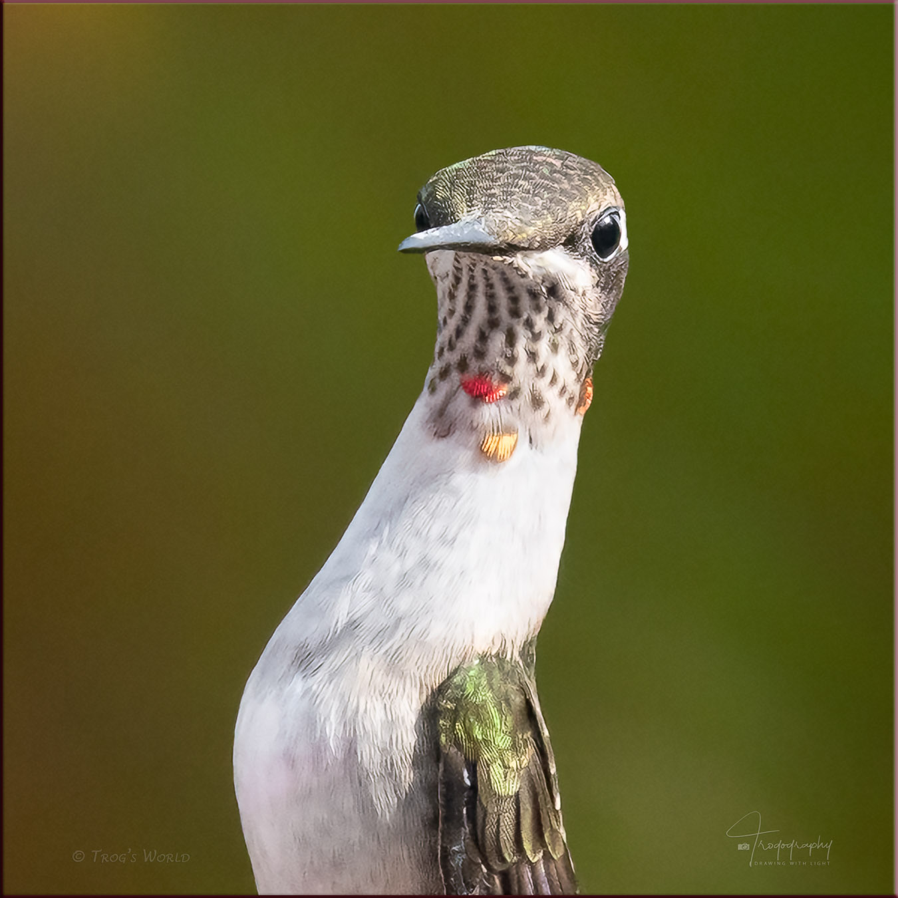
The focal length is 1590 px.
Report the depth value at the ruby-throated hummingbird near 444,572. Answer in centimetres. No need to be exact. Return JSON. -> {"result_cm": 9}
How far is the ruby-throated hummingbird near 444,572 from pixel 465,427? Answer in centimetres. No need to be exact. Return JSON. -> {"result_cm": 1}
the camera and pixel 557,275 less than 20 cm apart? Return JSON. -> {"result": true}
